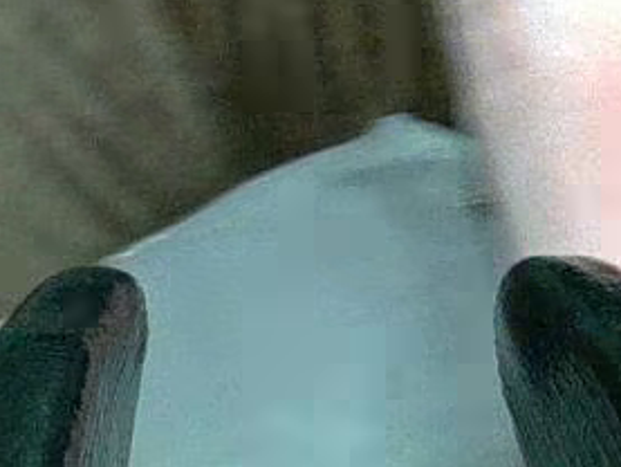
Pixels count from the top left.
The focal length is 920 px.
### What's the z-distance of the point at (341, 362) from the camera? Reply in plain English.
Seen from the camera, the point at (341, 362) lies at a depth of 16.8 inches.

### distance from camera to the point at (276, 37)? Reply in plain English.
The distance between the lens and the point at (276, 37) is 24.4 inches.

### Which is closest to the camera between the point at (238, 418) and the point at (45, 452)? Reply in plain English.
Of the point at (238, 418) and the point at (45, 452), the lower depth value goes to the point at (45, 452).

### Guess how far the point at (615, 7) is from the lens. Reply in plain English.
The point at (615, 7) lies at roughly 14.8 inches from the camera.

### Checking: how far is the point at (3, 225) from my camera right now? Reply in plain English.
The camera depth at the point at (3, 225) is 21.3 inches.

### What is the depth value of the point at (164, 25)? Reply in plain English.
The camera sees the point at (164, 25) at a depth of 23.7 inches.

